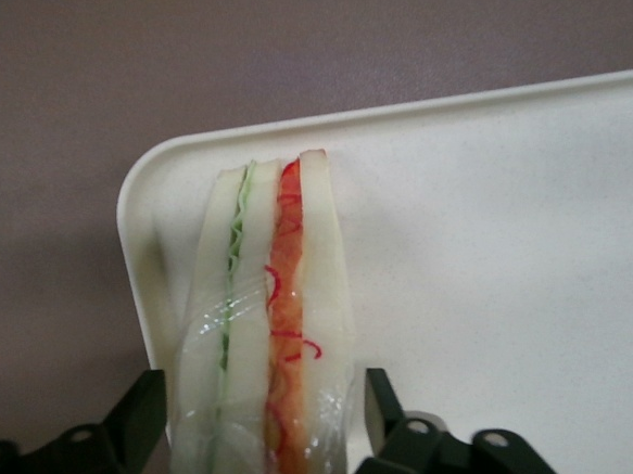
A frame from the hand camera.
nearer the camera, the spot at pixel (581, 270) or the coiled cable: Coiled cable not visible
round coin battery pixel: Not in frame
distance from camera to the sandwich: 128mm
